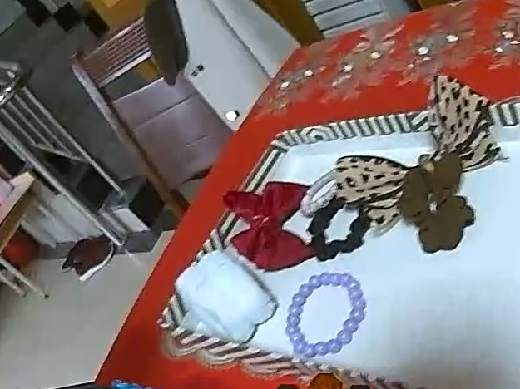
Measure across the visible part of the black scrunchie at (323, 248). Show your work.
Real size ≈ 5.0 cm
Edges: (310, 237), (367, 214)
Apparent size = sqrt((367 - 310)^2 + (237 - 214)^2) = 61 px
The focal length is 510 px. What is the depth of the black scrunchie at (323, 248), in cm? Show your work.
Distance from the camera = focal length * real size / apparent size = 510 * 5.0 / 61 = 41.8 cm
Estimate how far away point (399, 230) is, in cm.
37.6
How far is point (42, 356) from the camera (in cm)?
216.0
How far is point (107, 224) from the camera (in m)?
2.330
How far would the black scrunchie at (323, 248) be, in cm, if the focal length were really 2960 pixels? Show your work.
Distance from the camera = focal length * real size / apparent size = 2960 * 5.0 / 61 = 242.6 cm
